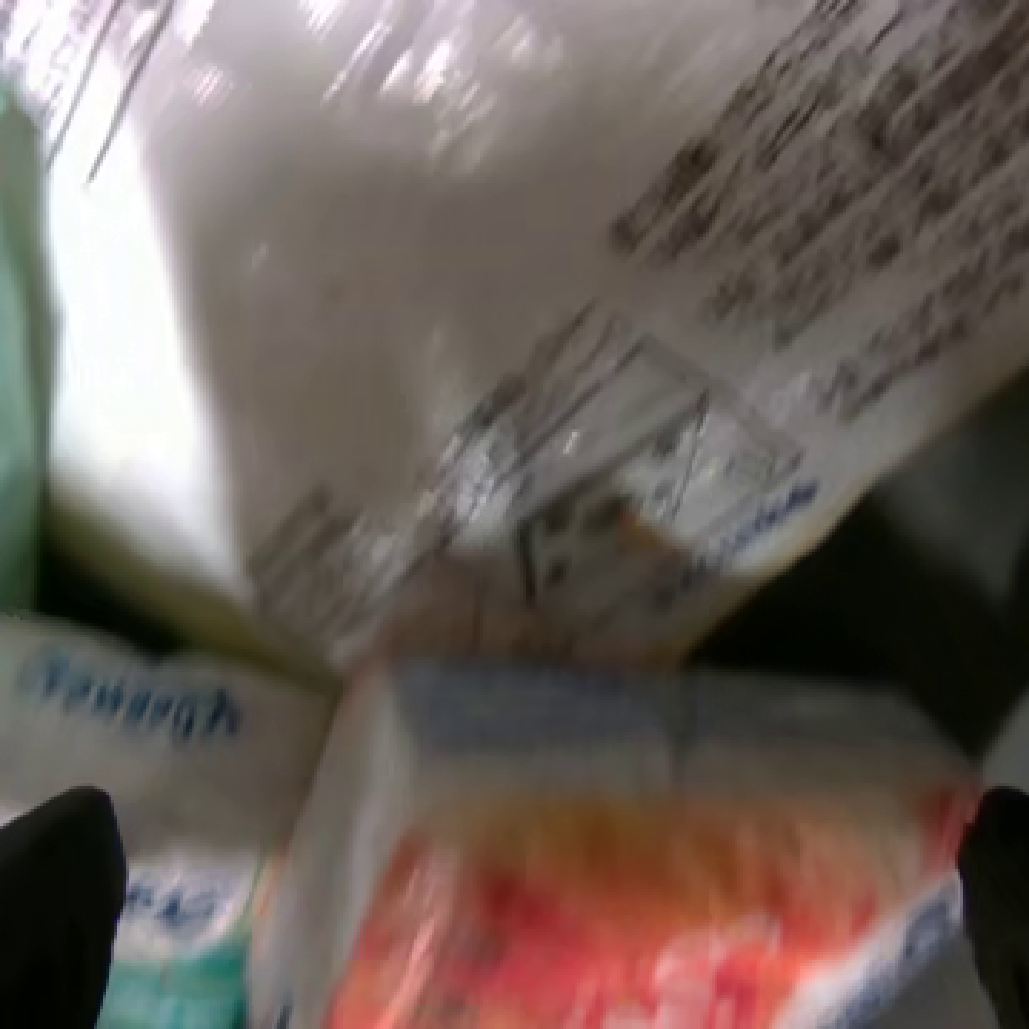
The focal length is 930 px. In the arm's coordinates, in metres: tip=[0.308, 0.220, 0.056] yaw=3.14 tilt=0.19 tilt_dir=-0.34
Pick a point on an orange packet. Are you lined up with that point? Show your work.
Orange packet: at (644, 841)
Spot straight below the gripper: (523, 844)
Error right in the picture ≈ 0.013 m
Error up in the picture ≈ 0.008 m
Picture right, in the arm's axes = (cos(yaw), sin(yaw)) = (cos(3.14), sin(3.14)) = (-1.000, 0.002)
Picture up, in the arm's axes = (-sin(yaw), cos(yaw)) = (-0.002, -1.000)
Move = error right × picture right + error up × picture up = 0.013 × (-1.000, 0.002) + 0.008 × (-0.002, -1.000) = (-0.013, -0.008) m
Target = tip + move = (0.308, 0.220) + (-0.013, -0.008) = (0.295, 0.212) m
Length of the move = √((-0.013)² + (-0.008)²) = 0.015 m
Lined up (within 0.02 m)? 0.015 < 0.02, so yes
